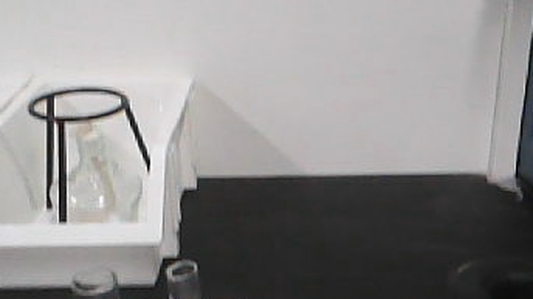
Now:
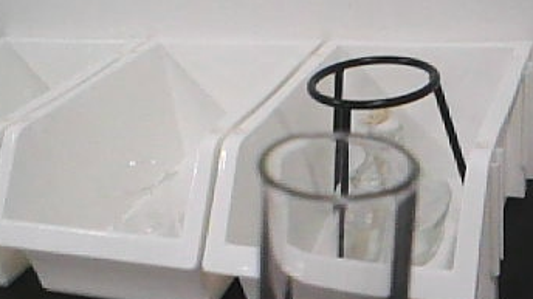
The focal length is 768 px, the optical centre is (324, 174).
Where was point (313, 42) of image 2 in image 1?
[22, 81]
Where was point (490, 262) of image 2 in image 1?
[172, 220]
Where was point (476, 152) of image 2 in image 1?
[156, 146]
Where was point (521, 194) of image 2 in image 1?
[193, 186]
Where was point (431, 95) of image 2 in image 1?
[123, 112]
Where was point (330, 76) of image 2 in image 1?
[43, 102]
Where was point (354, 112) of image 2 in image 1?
[66, 124]
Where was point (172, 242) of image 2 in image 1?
out of view
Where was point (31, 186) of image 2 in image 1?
out of view
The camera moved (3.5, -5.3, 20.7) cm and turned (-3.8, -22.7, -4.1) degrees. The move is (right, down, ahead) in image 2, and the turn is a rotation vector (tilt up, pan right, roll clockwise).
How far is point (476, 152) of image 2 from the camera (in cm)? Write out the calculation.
In image 1: (156, 146)
Lens distortion: small
With the camera's turn undone = (156, 146) rotated by (3.8, 22.7, 4.1) degrees = (469, 94)
Disparity in y = 94 - 152 = -58 px
Pixels from centre = 94 - 174 = -80 px
Depth = (focal length * move down - pixels from centre * move ahead) / disparity = (768 * (-5.3) - (-80) * 20.7) / (-58) = (-4070.4 - (-1656)) / (-58) = -2414.4 / (-58) = 41.6 cm
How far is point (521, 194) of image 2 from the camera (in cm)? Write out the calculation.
In image 1: (193, 186)
Lens distortion: small
With the camera's turn undone = (193, 186) rotated by (3.8, 22.7, 4.1) degrees = (503, 136)
Disparity in y = 136 - 194 = -58 px
Pixels from centre = 136 - 174 = -38 px
Depth = (focal length * move down - pixels from centre * move ahead) / disparity = (768 * (-5.3) - (-38) * 20.7) / (-58) = (-4070.4 - (-786.6)) / (-58) = -3283.8 / (-58) = 56.6 cm
